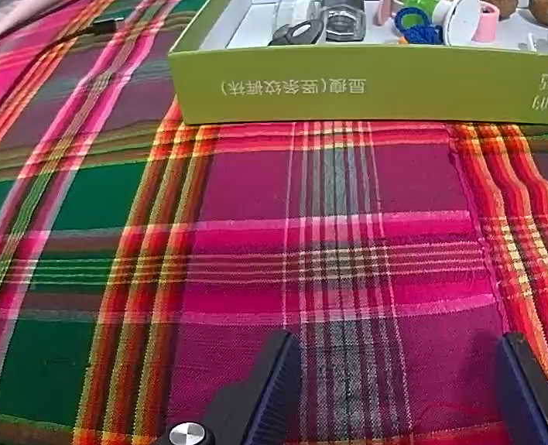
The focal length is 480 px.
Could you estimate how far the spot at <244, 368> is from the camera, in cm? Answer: 12.7 centimeters
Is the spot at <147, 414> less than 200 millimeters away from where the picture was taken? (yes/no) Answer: yes
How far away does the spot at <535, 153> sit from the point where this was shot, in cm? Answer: 16.7 centimeters
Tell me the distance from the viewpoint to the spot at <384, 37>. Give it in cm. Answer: 24.5 centimeters
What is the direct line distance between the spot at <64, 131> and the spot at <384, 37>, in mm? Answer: 179 millimeters
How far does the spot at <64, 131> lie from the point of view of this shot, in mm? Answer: 231 millimeters
